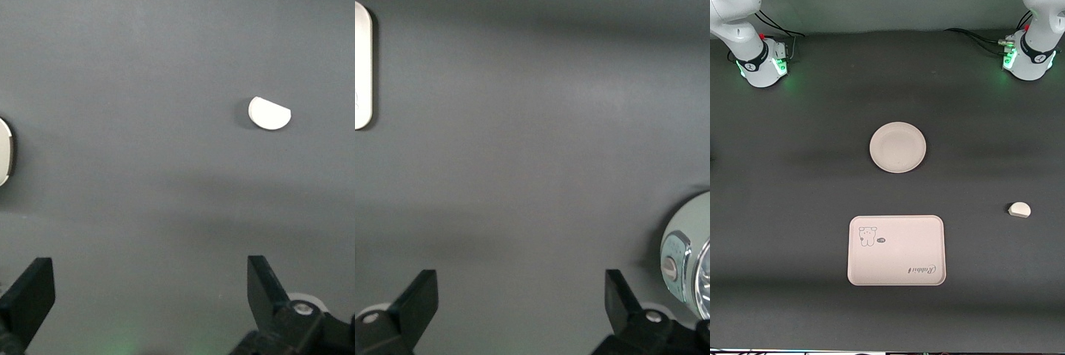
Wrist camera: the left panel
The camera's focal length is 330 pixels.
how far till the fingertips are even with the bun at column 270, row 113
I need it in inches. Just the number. 15
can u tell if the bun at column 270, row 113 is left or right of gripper right
